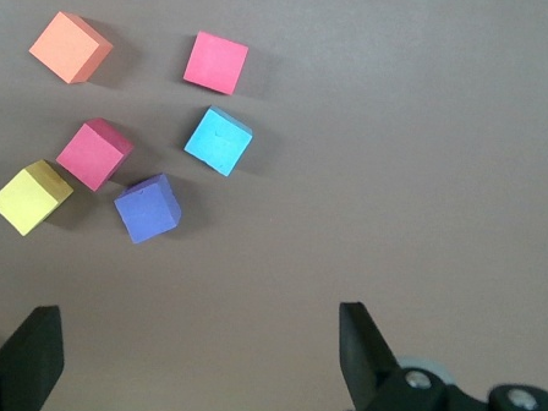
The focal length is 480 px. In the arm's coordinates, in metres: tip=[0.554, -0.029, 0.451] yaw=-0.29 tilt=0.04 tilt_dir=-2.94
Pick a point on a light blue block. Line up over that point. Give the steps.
Light blue block: at (220, 138)
Going straight down, the gripper lands at: (233, 142)
Offset right in the picture ≈ -0.015 m
Offset up in the picture ≈ 0.004 m
Picture right, in the arm's axes = (cos(yaw), sin(yaw)) = (cos(-0.29), sin(-0.29)) = (0.958, -0.286)
Picture up, in the arm's axes = (-sin(yaw), cos(yaw)) = (0.286, 0.958)
Move = offset right × picture right + offset up × picture up = -0.015 × (0.958, -0.286) + 0.004 × (0.286, 0.958) = (-0.013, 0.008) m
New position = tip + move = (0.554, -0.029) + (-0.013, 0.008) = (0.541, -0.021) m
Length of the move = √((-0.013)² + 0.008²) = 0.015 m
Lined up to begin with (within 0.02 m)? 0.015 < 0.02, so yes
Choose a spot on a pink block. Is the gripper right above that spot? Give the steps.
Pink block: at (98, 148)
Going straight down, the gripper lands at: (233, 142)
Offset right in the picture ≈ -0.161 m
Offset up in the picture ≈ -0.006 m
Picture right, in the arm's axes = (cos(yaw), sin(yaw)) = (cos(-0.29), sin(-0.29)) = (0.958, -0.286)
Picture up, in the arm's axes = (-sin(yaw), cos(yaw)) = (0.286, 0.958)
Move = offset right × picture right + offset up × picture up = -0.161 × (0.958, -0.286) + (-0.006) × (0.286, 0.958) = (-0.156, 0.040) m
New position = tip + move = (0.554, -0.029) + (-0.156, 0.040) = (0.398, 0.011) m
Length of the move = √((-0.156)² + 0.040²) = 0.161 m
Lined up (within 0.02 m)? 0.161 ≥ 0.02, so no
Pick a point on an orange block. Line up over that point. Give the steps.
Orange block: at (71, 47)
Going straight down, the gripper lands at: (233, 142)
Offset right in the picture ≈ -0.183 m
Offset up in the picture ≈ 0.113 m
Picture right, in the arm's axes = (cos(yaw), sin(yaw)) = (cos(-0.29), sin(-0.29)) = (0.958, -0.286)
Picture up, in the arm's axes = (-sin(yaw), cos(yaw)) = (0.286, 0.958)
Move = offset right × picture right + offset up × picture up = -0.183 × (0.958, -0.286) + 0.113 × (0.286, 0.958) = (-0.143, 0.161) m
New position = tip + move = (0.554, -0.029) + (-0.143, 0.161) = (0.411, 0.132) m
Length of the move = √((-0.143)² + 0.161²) = 0.215 m
Lined up to begin with (within 0.02 m)? 0.215 ≥ 0.02, so no
